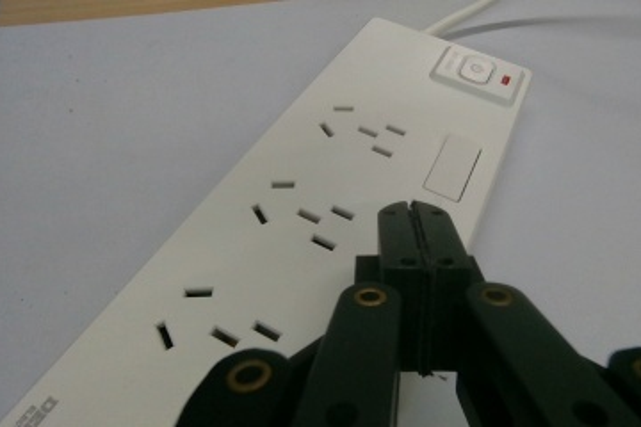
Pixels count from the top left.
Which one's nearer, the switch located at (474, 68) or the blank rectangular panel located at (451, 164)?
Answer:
The blank rectangular panel.
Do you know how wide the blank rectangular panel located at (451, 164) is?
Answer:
0.5 inches.
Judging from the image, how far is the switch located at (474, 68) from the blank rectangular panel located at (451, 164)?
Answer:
2.3 inches.
